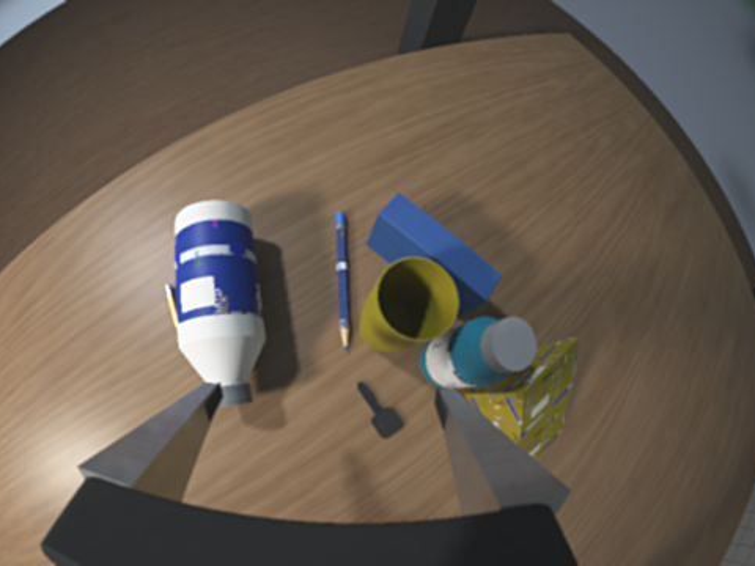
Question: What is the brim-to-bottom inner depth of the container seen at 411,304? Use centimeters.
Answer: 8.0cm.

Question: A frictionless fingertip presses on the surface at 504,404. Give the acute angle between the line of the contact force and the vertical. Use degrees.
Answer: 90°.

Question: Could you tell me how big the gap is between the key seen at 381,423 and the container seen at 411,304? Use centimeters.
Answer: 2.7cm.

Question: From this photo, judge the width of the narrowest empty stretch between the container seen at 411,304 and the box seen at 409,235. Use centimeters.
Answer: 2.0cm.

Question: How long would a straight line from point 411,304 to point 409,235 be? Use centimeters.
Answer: 5.6cm.

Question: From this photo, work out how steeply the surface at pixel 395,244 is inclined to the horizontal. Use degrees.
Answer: 90°.

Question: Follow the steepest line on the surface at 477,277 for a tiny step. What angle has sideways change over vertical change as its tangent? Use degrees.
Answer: 89°.

